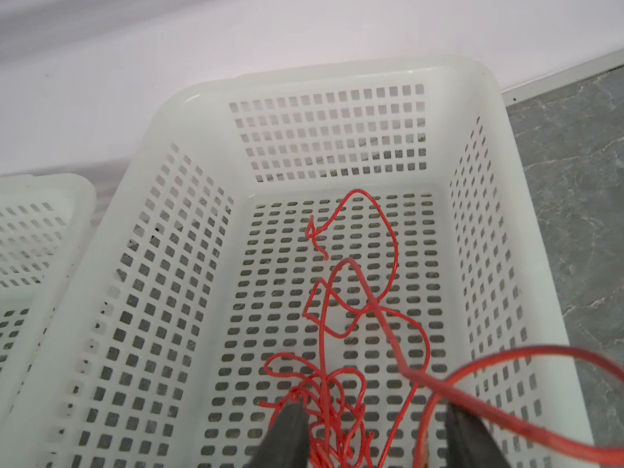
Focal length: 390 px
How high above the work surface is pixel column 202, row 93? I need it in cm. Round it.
Approx. 11 cm
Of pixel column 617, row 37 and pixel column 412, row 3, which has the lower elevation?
Pixel column 617, row 37
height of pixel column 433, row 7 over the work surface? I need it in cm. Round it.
Approx. 10 cm
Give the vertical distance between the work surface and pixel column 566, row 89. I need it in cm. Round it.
Approx. 0 cm
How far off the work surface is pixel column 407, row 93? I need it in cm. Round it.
Approx. 9 cm
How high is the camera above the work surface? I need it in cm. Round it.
Approx. 29 cm
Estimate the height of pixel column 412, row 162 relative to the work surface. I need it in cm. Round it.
Approx. 3 cm
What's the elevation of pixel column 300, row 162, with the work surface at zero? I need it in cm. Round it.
Approx. 4 cm
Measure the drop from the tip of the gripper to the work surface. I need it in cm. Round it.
Approx. 19 cm
